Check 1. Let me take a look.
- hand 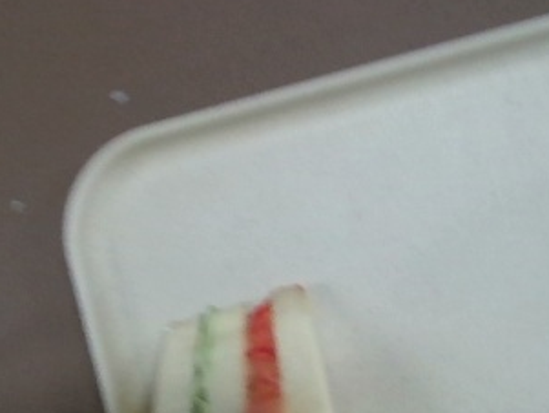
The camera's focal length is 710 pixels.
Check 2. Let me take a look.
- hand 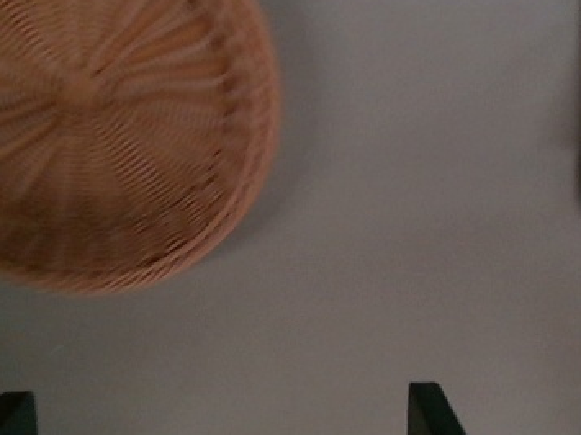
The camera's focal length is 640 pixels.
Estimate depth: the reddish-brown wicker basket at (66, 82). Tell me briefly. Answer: 19.0 inches or so.
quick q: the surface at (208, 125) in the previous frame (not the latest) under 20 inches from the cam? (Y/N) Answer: Y
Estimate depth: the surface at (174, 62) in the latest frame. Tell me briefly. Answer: 18.7 inches.
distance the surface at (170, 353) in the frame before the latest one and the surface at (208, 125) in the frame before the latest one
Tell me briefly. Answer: 3.0 inches or so.
